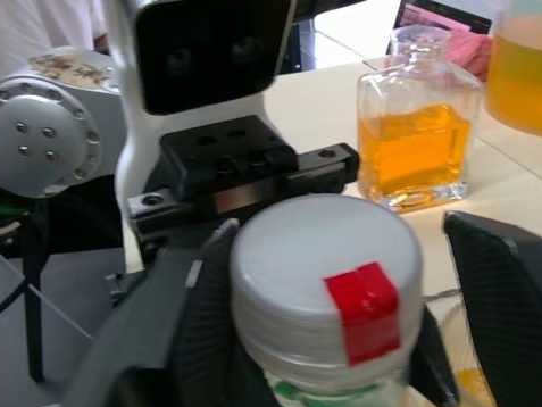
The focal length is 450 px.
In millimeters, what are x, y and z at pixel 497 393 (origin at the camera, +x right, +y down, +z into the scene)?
(40, 34, 77)

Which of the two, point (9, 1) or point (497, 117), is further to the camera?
point (9, 1)

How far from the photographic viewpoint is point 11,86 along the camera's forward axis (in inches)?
8.16

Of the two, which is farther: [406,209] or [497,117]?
[497,117]

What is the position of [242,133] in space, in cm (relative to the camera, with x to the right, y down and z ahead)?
(-0.9, -2.3, 14.8)

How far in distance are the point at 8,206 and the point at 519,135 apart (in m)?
0.514

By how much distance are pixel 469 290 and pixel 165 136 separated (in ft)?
0.329

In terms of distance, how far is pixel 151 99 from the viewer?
0.412 feet

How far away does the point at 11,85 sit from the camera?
0.207m

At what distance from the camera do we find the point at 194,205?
133 millimetres

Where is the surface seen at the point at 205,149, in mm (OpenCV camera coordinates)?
(-20, -17, 138)

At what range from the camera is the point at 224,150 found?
0.138 metres

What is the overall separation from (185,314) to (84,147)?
178 millimetres

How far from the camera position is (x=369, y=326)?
0.258 feet

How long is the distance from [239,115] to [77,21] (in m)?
0.926

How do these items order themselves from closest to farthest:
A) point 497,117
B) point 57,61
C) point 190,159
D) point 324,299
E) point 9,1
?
point 324,299 → point 190,159 → point 57,61 → point 497,117 → point 9,1

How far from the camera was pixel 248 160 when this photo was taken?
137 mm

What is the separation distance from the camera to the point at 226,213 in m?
0.138

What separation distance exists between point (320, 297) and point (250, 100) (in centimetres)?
8.9

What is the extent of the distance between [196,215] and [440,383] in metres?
0.080

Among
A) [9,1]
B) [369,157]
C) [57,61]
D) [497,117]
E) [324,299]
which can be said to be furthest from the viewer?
[9,1]

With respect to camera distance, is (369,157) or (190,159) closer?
(190,159)

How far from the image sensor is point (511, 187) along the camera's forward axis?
425 mm
